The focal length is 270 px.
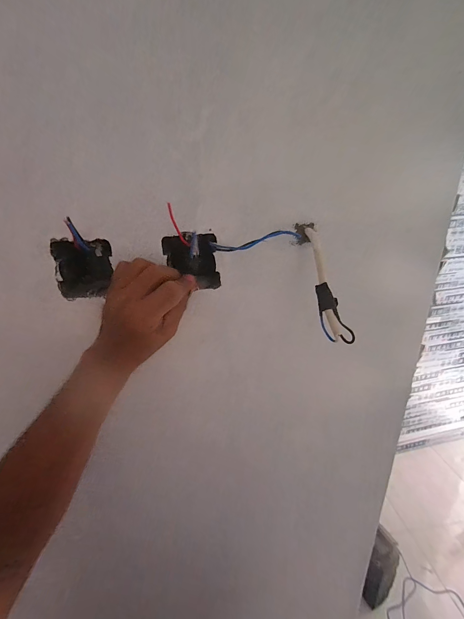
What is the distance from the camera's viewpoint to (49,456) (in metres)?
0.273

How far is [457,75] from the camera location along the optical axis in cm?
28.7

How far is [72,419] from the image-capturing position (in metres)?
0.284

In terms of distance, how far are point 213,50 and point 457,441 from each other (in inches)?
96.87

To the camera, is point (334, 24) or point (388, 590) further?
point (388, 590)

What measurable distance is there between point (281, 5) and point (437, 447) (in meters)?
2.413

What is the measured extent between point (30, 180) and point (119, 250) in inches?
4.29

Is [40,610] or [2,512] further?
[40,610]

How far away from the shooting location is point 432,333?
1.451m

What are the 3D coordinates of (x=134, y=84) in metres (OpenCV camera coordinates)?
(-0.095, -0.219, 0.261)

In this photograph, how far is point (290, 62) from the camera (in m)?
0.262

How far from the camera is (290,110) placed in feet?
0.908

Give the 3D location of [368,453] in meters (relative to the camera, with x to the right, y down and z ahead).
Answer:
(0.225, 0.237, 0.444)

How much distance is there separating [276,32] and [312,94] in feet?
0.202

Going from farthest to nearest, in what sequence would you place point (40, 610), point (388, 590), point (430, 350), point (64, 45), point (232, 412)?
point (430, 350)
point (388, 590)
point (40, 610)
point (232, 412)
point (64, 45)

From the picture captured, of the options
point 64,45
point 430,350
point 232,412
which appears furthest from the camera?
point 430,350

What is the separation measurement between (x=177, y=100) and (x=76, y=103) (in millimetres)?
98

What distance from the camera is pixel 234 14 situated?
0.245 metres

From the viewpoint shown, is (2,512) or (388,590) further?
(388,590)

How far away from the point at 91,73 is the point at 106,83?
0.049ft

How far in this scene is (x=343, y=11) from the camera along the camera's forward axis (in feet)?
0.831

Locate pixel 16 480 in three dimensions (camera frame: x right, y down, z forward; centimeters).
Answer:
(-21.2, 16.8, 26.4)

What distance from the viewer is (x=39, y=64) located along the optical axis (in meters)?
0.251
